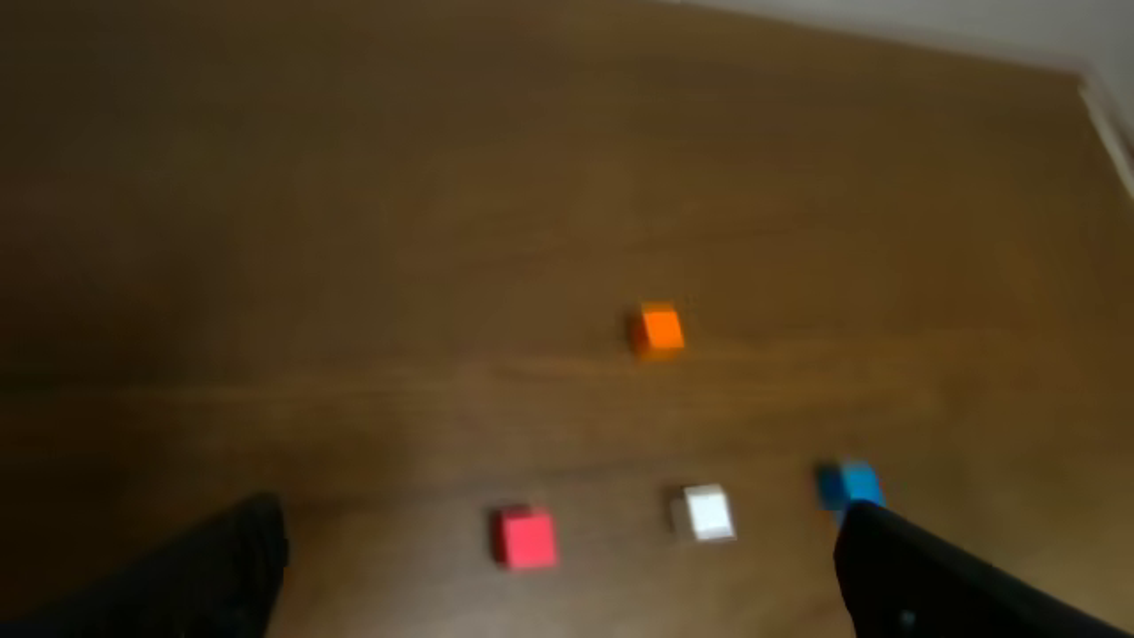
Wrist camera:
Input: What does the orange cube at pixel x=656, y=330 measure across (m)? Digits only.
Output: 0.034
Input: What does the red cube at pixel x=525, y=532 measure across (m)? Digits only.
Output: 0.030
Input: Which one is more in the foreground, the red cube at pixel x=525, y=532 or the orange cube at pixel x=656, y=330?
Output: red cube
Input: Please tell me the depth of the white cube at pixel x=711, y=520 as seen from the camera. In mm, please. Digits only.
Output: 344
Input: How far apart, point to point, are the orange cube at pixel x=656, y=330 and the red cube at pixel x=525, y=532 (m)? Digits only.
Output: 0.157
